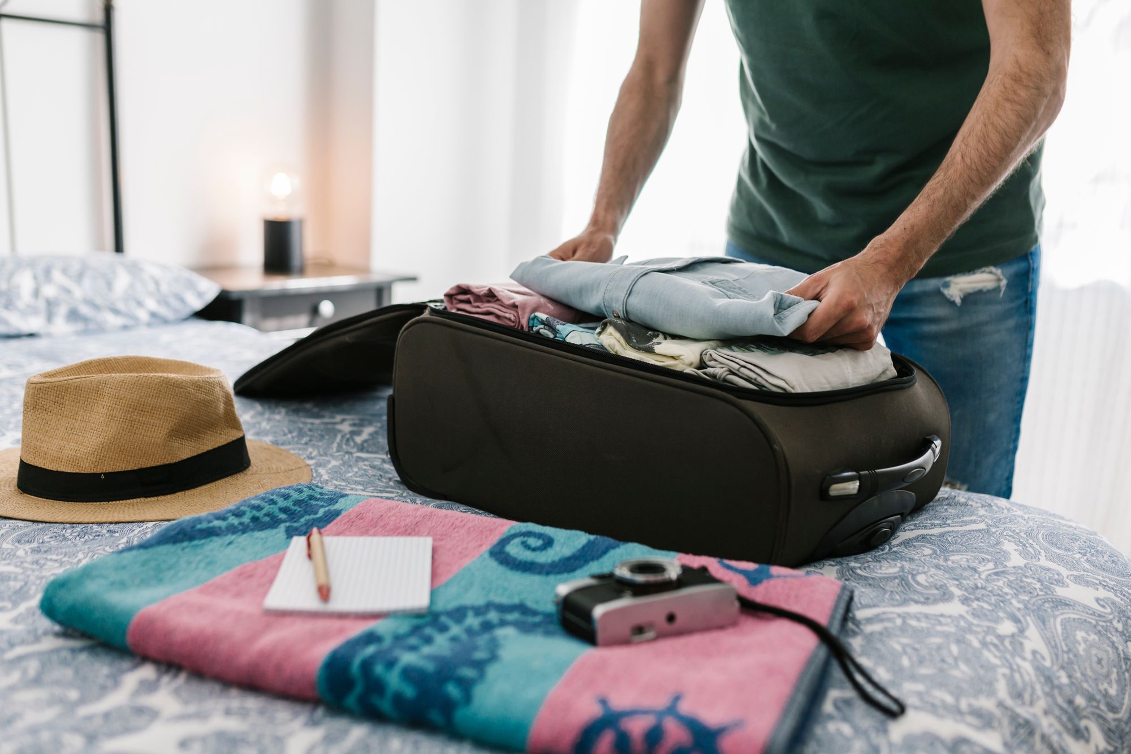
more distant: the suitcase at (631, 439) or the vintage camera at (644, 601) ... the suitcase
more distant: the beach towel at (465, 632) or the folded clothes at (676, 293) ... the folded clothes
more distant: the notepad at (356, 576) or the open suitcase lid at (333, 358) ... the open suitcase lid
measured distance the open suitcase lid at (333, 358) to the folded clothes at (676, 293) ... 53.5cm
